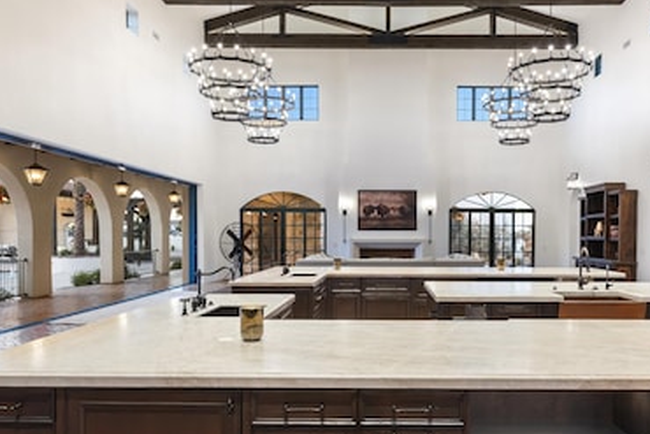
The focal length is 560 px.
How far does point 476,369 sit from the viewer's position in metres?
1.97

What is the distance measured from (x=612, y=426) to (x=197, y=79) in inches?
518

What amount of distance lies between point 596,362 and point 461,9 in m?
14.5

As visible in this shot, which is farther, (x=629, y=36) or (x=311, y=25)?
(x=311, y=25)

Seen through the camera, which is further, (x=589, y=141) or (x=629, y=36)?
(x=589, y=141)

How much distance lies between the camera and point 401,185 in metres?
14.8

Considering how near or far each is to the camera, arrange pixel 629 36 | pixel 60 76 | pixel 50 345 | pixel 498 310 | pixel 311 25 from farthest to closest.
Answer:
pixel 311 25 > pixel 629 36 > pixel 60 76 > pixel 498 310 > pixel 50 345

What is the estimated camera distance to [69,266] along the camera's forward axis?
14.7 meters

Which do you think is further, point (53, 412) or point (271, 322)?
point (271, 322)

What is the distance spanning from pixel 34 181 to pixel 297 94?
761cm

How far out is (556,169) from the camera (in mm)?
15021

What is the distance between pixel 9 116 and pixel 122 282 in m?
8.09

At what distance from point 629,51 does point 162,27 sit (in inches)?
374

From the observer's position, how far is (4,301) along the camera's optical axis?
11.0 metres

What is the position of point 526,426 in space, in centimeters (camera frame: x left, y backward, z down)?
(-94, -250, 98)

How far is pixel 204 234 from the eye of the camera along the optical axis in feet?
48.0

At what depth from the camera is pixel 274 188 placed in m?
15.9

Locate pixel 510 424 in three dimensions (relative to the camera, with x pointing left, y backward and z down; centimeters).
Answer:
(-88, -252, 98)

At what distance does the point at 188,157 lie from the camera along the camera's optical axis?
1360 centimetres

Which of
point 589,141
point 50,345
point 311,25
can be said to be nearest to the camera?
point 50,345

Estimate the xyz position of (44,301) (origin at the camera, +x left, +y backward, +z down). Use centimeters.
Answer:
(521, -1103, 161)

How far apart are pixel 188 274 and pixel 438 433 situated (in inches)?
531

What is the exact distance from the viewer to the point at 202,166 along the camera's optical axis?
14570mm
